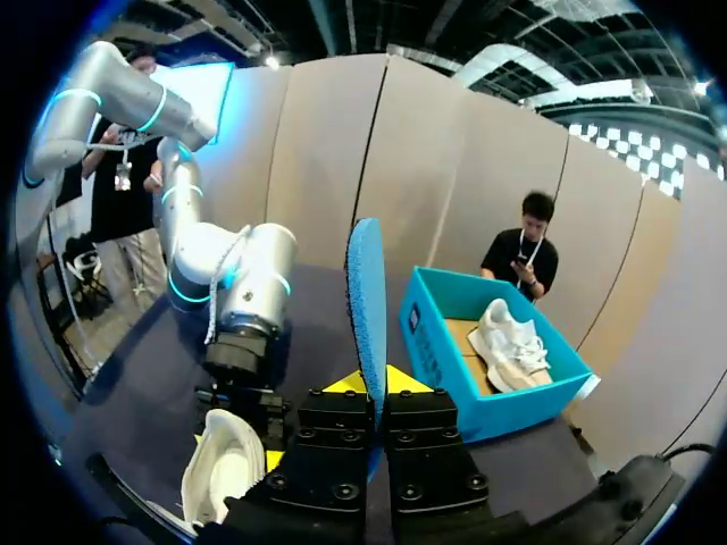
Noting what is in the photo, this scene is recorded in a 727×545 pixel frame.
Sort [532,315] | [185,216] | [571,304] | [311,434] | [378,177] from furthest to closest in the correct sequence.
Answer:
[571,304] > [378,177] > [532,315] > [185,216] > [311,434]

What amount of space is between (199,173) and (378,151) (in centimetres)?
113.4

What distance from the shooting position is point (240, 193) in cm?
161.2

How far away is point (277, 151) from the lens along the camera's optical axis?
4.866ft

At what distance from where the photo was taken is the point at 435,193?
1551mm

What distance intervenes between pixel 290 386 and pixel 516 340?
1.417 feet

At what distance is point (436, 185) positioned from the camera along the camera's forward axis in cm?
152.3

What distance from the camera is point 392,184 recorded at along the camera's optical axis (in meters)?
1.443

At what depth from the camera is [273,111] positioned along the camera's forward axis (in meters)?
1.343

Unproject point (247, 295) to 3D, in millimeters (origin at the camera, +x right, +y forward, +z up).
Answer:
(-181, 291, -23)

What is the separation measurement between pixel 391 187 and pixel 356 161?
0.282 m

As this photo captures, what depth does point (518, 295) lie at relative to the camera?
550 mm

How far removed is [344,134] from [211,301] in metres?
1.362

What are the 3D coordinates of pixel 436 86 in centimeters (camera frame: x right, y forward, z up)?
(36.9, 115.0, 124.8)

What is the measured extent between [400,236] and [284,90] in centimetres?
146.0

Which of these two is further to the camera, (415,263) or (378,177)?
(415,263)

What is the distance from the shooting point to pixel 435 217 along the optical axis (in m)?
1.646

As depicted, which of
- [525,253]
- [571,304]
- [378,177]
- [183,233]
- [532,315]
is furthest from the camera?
[571,304]

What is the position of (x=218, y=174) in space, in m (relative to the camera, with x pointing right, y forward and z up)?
(-1.300, 1.473, 0.846)

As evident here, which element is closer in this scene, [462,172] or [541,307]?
[462,172]

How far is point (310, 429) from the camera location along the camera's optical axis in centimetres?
7.1

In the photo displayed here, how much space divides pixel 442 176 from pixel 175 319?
162.8 centimetres
